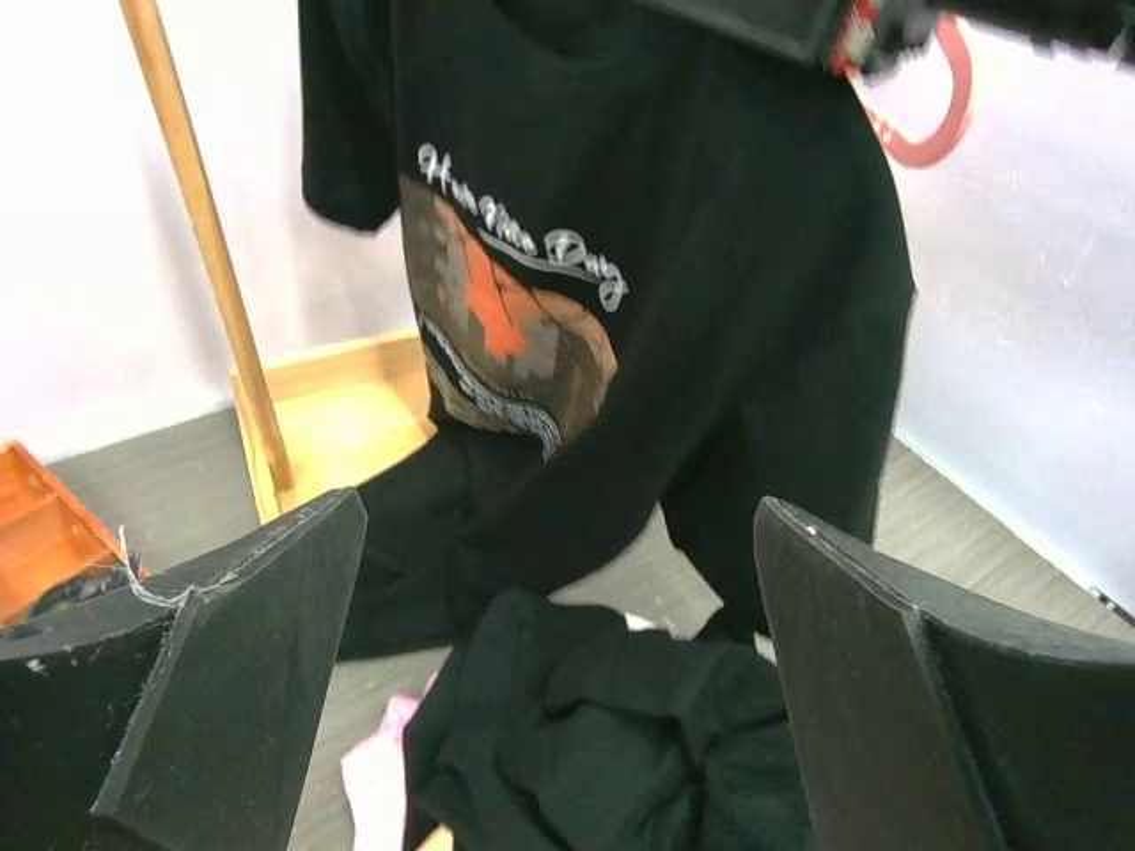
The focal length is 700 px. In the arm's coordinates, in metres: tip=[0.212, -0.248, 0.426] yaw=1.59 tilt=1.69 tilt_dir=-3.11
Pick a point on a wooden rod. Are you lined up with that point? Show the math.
Wooden rod: pixel (151, 62)
Going straight down, the gripper lands at: (511, 833)
Error right in the picture ≈ -0.219 m
Error up in the picture ≈ 0.299 m
Picture right, in the arm's axes = (cos(yaw), sin(yaw)) = (cos(1.59), sin(1.59)) = (-0.019, 1.000)
Picture up, in the arm's axes = (-sin(yaw), cos(yaw)) = (-1.000, -0.019)
Move = error right · picture right + error up · picture up = -0.219 · (-0.019, 1.000) + 0.299 · (-1.000, -0.019) = (-0.295, -0.225) m
New position = tip + move = (0.212, -0.248) + (-0.295, -0.225) = (-0.083, -0.473) m
Length of the move = √((-0.295)² + (-0.225)²) = 0.371 m
Lined up (within 0.02 m)? 0.371 ≥ 0.02, so no
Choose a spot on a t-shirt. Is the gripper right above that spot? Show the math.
T-shirt: pixel (635, 195)
Going straight down, the gripper lands at: (511, 833)
Error right in the picture ≈ 0.036 m
Error up in the picture ≈ 0.217 m
Picture right, in the arm's axes = (cos(yaw), sin(yaw)) = (cos(1.59), sin(1.59)) = (-0.019, 1.000)
Picture up, in the arm's axes = (-sin(yaw), cos(yaw)) = (-1.000, -0.019)
Move = error right · picture right + error up · picture up = 0.036 · (-0.019, 1.000) + 0.217 · (-1.000, -0.019) = (-0.218, 0.032) m
New position = tip + move = (0.212, -0.248) + (-0.218, 0.032) = (-0.006, -0.216) m
Length of the move = √((-0.218)² + 0.032²) = 0.220 m
Lined up (within 0.02 m)? 0.220 ≥ 0.02, so no
